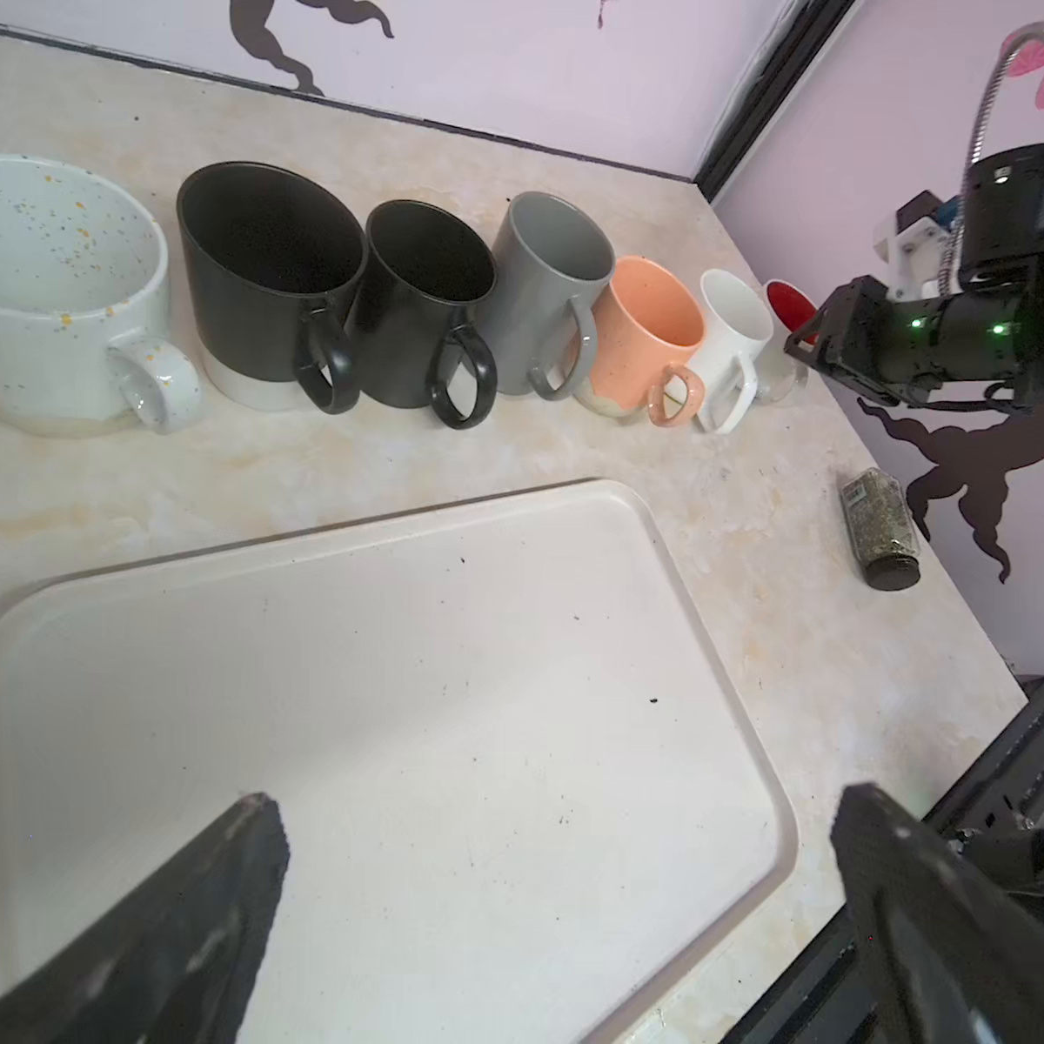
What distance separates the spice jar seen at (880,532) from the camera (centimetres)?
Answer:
The depth is 54.9 cm.
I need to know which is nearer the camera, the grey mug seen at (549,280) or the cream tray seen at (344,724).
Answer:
The cream tray is nearer the lens.
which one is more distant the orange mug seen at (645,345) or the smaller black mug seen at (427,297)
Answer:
The orange mug, it's more distant.
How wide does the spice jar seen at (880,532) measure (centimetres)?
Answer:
That'd be about 6.1 cm.
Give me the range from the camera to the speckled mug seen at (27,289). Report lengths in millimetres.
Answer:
Somewhere near 300 mm.
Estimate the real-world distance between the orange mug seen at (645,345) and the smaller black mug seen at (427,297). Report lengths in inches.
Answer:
Estimated: 6.5 in.
